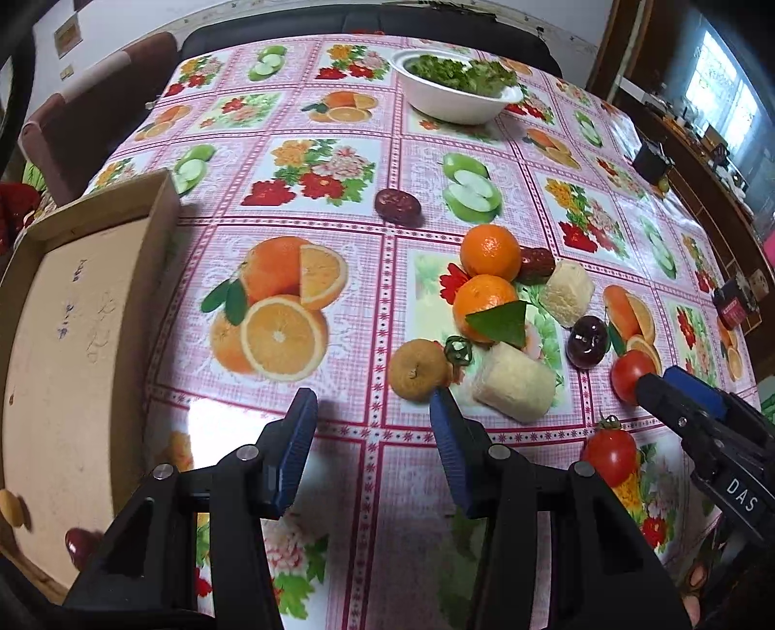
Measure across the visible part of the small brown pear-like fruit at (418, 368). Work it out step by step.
Real size ≈ 2.8 cm
Edge pixels: (392, 390), (442, 349)
Size in pixels = √((442 - 392)² + (390 - 349)²) = 65 px
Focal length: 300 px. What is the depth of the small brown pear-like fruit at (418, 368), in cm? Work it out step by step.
Depth = focal length · real size / size in pixels = 300 · 2.8 / 65 = 12.9 cm
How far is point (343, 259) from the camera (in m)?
0.17
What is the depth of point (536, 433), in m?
0.13
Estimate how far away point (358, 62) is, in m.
0.30
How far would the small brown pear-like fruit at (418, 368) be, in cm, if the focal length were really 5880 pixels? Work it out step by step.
Depth = focal length · real size / size in pixels = 5880 · 2.8 / 65 = 253.3 cm
